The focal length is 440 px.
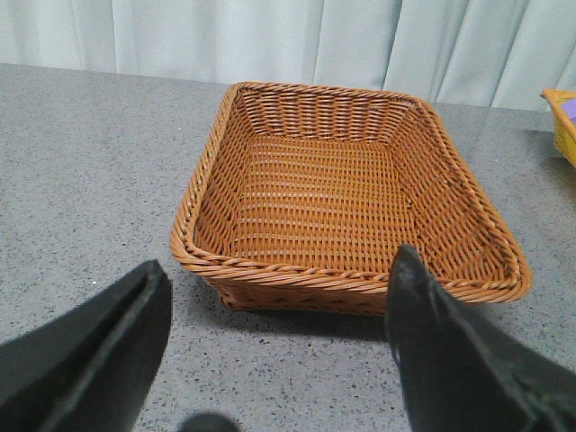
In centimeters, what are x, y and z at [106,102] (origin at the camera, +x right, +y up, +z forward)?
(-25.4, 13.1, 61.9)

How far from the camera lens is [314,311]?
333mm

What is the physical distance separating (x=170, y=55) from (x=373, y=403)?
59.5cm

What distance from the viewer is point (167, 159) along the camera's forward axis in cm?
50.2

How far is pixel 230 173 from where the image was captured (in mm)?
429

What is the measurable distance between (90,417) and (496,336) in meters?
0.071

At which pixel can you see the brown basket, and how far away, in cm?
(341, 190), 46.1 cm

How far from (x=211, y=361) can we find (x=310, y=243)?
0.136 meters

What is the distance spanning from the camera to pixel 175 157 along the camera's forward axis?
510 millimetres

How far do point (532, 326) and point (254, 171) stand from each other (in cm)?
29.2

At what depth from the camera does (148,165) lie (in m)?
0.489

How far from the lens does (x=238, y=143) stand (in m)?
0.484

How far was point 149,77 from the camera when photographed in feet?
2.345

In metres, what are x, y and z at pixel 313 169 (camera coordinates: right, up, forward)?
(0.028, 0.029, 0.492)

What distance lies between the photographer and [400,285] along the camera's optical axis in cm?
10.6

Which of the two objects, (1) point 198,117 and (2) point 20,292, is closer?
(2) point 20,292

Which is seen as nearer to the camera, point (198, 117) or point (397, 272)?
point (397, 272)
